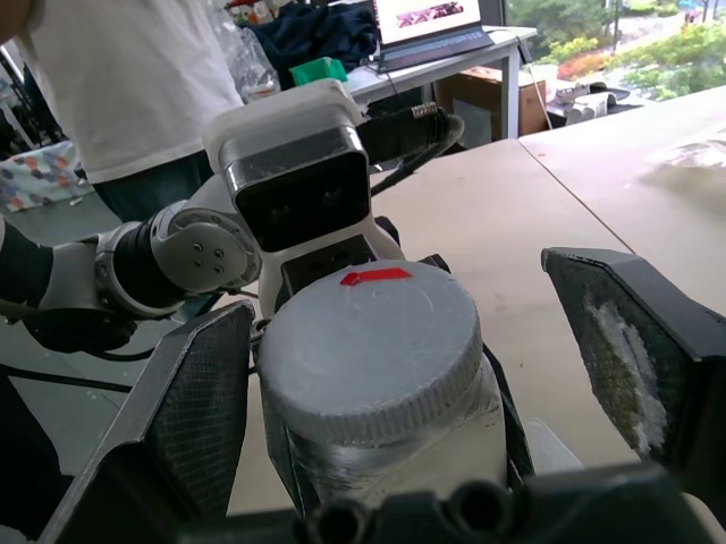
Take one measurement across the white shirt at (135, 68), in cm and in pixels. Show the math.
Physical size ~ 39.7 cm
Opposite edges: (46, 101), (215, 40)
Size in pixels = sqrt((215 - 46)**2 + (101 - 40)**2) = 180 px
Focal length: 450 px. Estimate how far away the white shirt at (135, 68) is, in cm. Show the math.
Depth = focal length * physical size / size in pixels = 450 * 39.7 / 180 = 99.2 cm
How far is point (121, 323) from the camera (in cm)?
29.9
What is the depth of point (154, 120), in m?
0.979
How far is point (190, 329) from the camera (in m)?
0.078
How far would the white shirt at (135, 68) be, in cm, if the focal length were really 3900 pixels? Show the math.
Depth = focal length * physical size / size in pixels = 3900 * 39.7 / 180 = 860.2 cm
